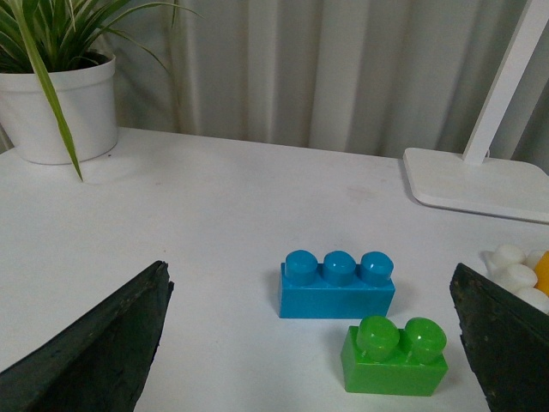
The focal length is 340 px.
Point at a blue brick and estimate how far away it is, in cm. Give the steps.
Pixel: (338, 287)
Endpoints: (279, 284), (393, 284)
Apparent size = 393 − 279 = 114 px
Real size ≈ 9.6 cm
Distance = focal length × real size / apparent size = 340 × 9.6 / 114 = 28.6 cm
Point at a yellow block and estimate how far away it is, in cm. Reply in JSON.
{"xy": [542, 268], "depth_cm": 33.2}
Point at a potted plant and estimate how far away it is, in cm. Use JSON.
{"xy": [48, 36], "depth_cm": 45.2}
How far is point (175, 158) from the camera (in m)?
0.550
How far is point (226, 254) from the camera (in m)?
0.368
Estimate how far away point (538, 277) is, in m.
0.331
